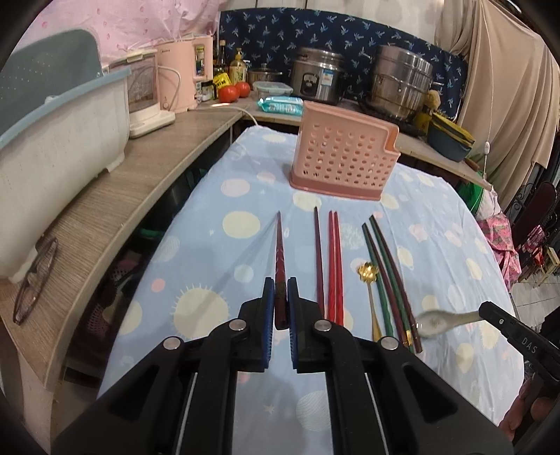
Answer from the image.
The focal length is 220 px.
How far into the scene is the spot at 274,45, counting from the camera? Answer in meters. The range from the camera to the spot at 274,45 is 0.867 meters.
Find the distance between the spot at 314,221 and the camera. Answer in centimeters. The distance from the camera to the spot at 314,221 is 32.5 centimeters.
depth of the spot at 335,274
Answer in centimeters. The spot at 335,274 has a depth from the camera of 26.3 centimeters.
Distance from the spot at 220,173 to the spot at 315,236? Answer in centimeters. The estimated distance from the spot at 220,173 to the spot at 315,236 is 20.9 centimeters.
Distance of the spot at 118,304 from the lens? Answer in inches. From the viewpoint of this photo, the spot at 118,304 is 15.4 inches away.
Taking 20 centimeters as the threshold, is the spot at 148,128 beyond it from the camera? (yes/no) yes
